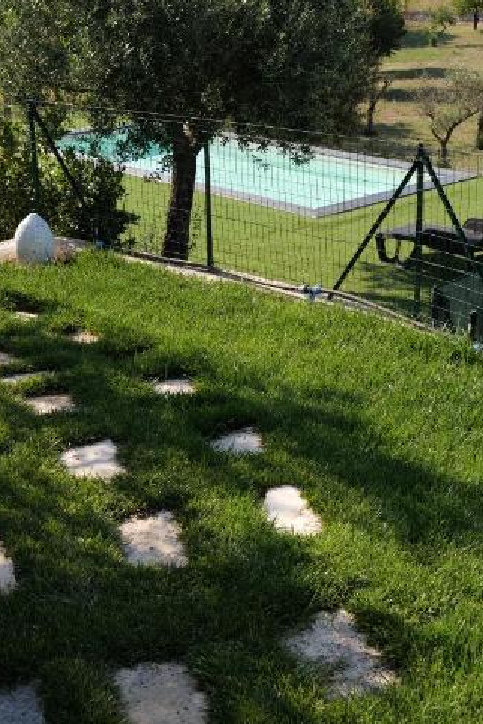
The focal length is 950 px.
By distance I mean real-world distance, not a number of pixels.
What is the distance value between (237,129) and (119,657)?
8.06m

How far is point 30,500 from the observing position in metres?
3.97

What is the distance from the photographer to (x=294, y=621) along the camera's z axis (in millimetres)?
3253

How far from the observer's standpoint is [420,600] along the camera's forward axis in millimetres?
3290

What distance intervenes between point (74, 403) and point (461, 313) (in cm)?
306

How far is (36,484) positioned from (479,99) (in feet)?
57.4

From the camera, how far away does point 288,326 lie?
5.99 meters

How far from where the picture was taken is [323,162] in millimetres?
20168

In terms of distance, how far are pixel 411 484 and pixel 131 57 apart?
691cm

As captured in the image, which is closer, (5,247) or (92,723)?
(92,723)

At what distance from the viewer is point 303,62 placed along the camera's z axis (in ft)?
34.2

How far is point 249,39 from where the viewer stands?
403 inches

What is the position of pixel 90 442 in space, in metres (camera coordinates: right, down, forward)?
(-0.69, 0.36, 4.48)

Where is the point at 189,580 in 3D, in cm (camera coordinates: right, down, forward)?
(-18, 76, 345)

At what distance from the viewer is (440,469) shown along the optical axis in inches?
165

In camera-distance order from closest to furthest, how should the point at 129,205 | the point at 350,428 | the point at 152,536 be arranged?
the point at 152,536 → the point at 350,428 → the point at 129,205

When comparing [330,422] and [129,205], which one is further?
[129,205]

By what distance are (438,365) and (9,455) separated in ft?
7.83

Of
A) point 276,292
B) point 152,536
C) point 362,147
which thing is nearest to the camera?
point 152,536

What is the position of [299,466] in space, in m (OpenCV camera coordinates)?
(0.26, 0.46, 4.24)

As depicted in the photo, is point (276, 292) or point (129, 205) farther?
point (129, 205)

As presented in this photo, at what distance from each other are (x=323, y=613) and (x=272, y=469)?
1006 millimetres

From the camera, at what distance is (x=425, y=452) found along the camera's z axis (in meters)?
4.33
